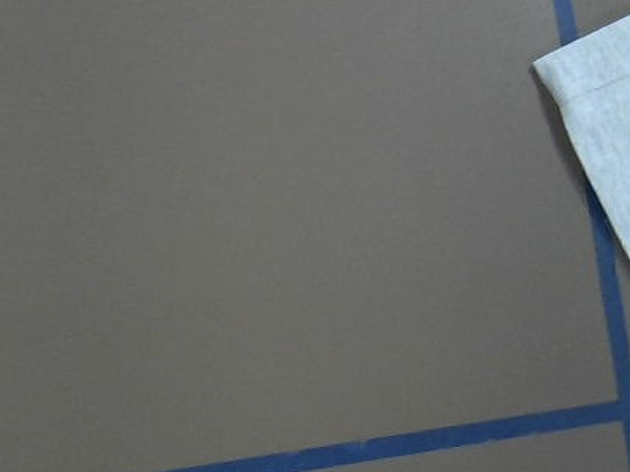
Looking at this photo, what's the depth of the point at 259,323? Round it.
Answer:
Roughly 34 cm.
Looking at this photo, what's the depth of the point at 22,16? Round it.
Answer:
Roughly 36 cm.
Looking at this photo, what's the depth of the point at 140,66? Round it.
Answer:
Roughly 36 cm.
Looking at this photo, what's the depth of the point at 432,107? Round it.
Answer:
Roughly 37 cm.
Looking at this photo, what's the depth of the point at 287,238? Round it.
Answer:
Roughly 35 cm.
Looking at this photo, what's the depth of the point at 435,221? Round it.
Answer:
Roughly 36 cm.
